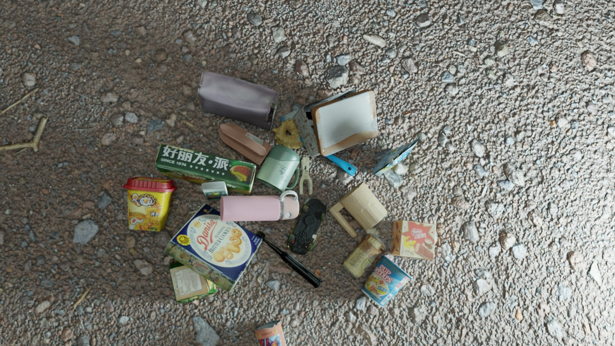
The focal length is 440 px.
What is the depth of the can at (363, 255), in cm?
116.4
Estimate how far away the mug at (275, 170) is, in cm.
116.7
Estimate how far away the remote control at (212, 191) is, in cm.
110.7
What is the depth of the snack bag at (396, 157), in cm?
114.2
